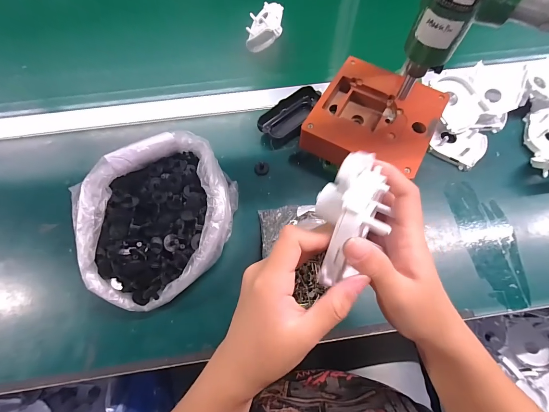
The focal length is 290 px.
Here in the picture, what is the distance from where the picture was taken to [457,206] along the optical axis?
15.58 inches

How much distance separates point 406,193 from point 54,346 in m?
0.41

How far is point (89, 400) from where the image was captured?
61.8cm

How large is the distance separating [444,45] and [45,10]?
161.5 centimetres

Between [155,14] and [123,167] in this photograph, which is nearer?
[123,167]

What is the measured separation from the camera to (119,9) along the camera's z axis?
4.661ft

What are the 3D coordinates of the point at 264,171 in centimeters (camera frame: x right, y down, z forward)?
(-1.4, -5.0, 41.9)

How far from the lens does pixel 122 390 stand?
0.46 m

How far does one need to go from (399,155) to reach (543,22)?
16.2 cm

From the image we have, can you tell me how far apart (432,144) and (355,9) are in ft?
1.98

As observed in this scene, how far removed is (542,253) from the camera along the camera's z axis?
1.207 feet

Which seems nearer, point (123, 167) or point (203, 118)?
point (123, 167)

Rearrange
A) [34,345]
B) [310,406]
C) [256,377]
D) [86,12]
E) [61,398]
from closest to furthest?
[256,377] < [310,406] < [34,345] < [61,398] < [86,12]

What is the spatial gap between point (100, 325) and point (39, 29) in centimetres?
154.1

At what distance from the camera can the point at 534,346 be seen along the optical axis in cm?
57.9

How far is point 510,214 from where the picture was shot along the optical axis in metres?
0.39

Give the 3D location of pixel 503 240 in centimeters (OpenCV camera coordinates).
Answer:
(29.9, 4.6, 37.4)

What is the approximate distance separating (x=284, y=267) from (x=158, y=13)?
1.81m

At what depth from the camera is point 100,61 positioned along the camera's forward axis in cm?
152.2

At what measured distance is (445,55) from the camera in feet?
0.88

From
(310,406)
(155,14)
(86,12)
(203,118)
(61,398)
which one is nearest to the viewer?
(310,406)

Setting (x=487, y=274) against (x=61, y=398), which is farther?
(x=61, y=398)

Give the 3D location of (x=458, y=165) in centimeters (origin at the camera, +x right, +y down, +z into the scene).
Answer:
(26.8, -5.9, 41.5)
